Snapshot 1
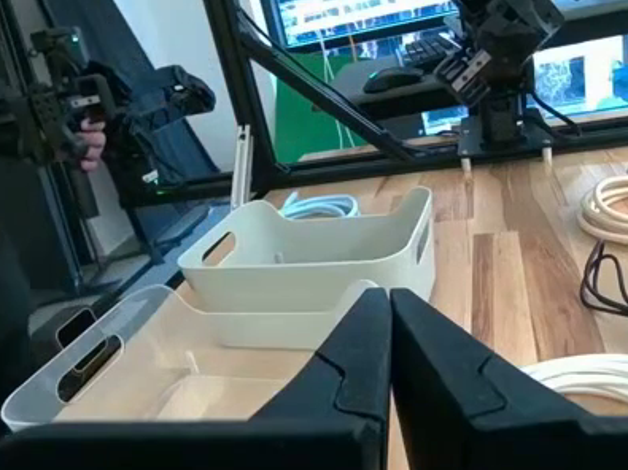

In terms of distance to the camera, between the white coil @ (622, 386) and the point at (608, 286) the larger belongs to the point at (608, 286).
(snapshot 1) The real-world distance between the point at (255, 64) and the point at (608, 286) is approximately 0.602m.
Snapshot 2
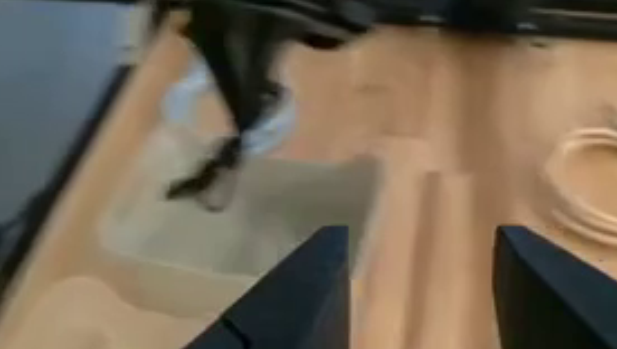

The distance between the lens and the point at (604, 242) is 0.596m.
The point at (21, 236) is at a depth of 0.645m.
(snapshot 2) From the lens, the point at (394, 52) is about 0.797m away.
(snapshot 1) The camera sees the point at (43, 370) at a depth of 0.330m.
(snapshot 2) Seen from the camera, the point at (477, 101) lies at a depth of 0.734m.
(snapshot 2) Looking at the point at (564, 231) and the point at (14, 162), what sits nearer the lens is the point at (564, 231).
